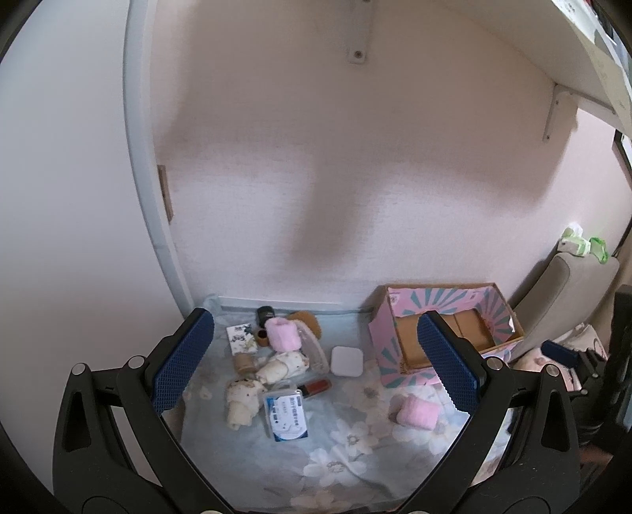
[request] Estimate how far the spot at <294, 455> lies from the spot at <161, 148> in the physical scene.
Options: 147.6 cm | 52.4 cm | 87.9 cm
[reply] 52.4 cm
[request] What's the depth of the spot at <392, 280> in this frame?
Options: 47.7 cm | 69.4 cm
[reply] 47.7 cm
[request] Is the spot at <456, 281> less than 30 cm out from the lens?
Options: No | Yes
[reply] No
[request] Is it the spot at <294, 455> or the spot at <135, 312> that's closer to the camera?
Options: the spot at <294, 455> | the spot at <135, 312>
[reply] the spot at <135, 312>
[request] How far back from the lens is the spot at <269, 451>?
Options: 30.3 cm | 17.7 cm | 89.4 cm | 52.1 cm
[reply] 30.3 cm
[request] how far away is the spot at <340, 130> from the camera in this shot
Options: 14.8 cm | 28.6 cm
[reply] 28.6 cm
